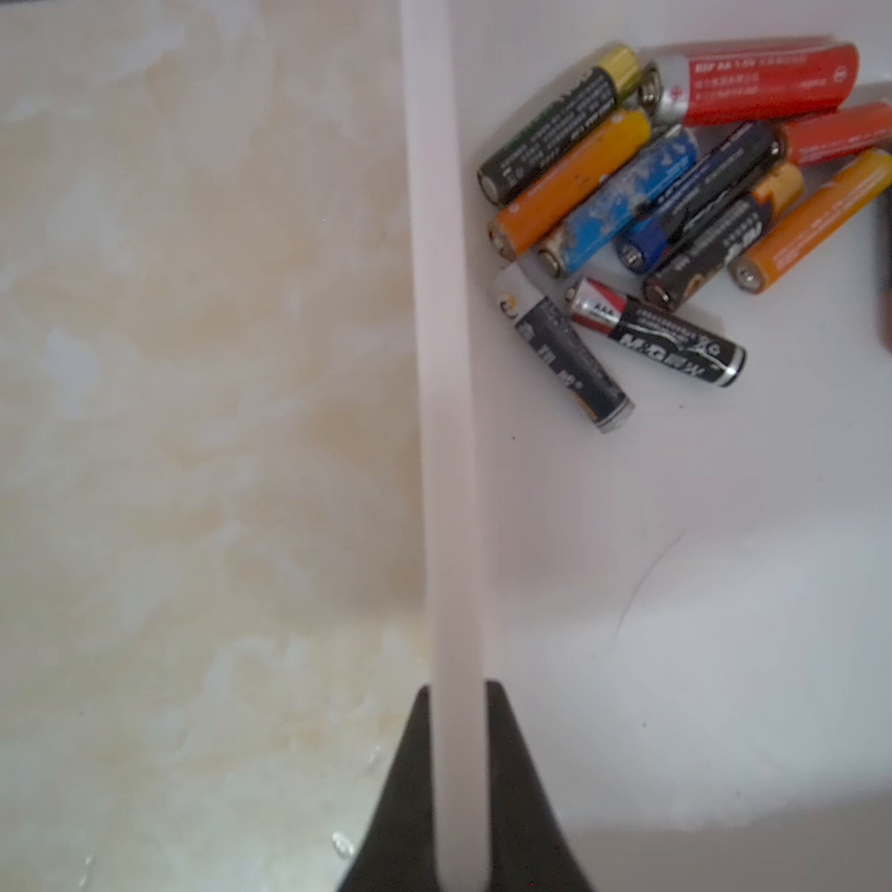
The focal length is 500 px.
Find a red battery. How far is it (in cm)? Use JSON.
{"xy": [705, 85], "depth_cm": 11.9}
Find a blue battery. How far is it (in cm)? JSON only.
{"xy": [596, 221], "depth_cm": 12.1}
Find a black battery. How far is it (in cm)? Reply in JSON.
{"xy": [646, 329], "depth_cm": 12.1}
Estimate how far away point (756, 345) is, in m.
0.13
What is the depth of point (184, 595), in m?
0.12
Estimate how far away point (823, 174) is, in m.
0.13
